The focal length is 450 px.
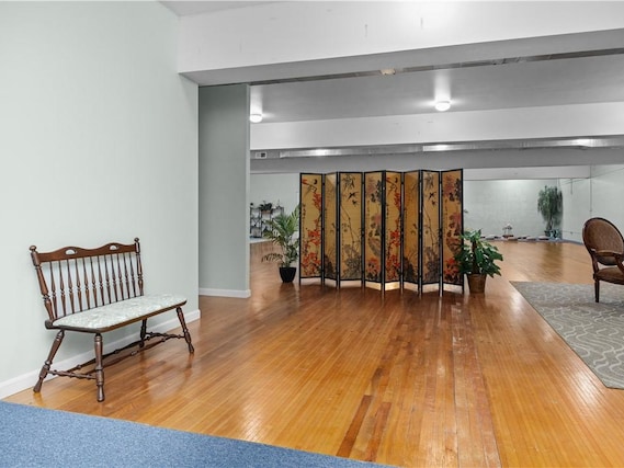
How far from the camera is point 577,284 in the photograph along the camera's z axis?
281 inches

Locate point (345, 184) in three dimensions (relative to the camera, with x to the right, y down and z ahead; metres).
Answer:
(0.53, -0.78, 7.11)

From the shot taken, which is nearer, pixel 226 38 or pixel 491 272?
pixel 226 38

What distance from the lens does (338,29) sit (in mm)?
3946

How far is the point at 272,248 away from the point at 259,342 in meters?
11.0

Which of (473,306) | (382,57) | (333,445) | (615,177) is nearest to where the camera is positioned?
(333,445)

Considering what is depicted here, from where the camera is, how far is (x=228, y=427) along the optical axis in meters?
2.35

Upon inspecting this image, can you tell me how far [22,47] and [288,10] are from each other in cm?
221

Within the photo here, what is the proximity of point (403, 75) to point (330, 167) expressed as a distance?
558cm

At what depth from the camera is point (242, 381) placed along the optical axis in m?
3.00

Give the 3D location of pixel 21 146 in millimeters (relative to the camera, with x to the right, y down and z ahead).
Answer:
(-1817, -549, 2804)

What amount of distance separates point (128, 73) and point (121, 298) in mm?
1864

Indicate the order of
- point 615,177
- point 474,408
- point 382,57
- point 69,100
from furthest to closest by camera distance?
point 615,177 > point 382,57 > point 69,100 > point 474,408

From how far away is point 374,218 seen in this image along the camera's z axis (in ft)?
22.8

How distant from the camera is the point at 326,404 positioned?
2.64 m

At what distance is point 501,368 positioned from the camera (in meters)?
3.27

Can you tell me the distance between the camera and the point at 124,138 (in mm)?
3702

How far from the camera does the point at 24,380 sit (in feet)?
9.32

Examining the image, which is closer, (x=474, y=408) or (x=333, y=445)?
(x=333, y=445)

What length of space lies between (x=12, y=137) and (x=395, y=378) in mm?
2885

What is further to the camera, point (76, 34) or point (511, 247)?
point (511, 247)

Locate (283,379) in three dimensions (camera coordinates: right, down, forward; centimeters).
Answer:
(-19, 98, 304)

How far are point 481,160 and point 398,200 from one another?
465 centimetres
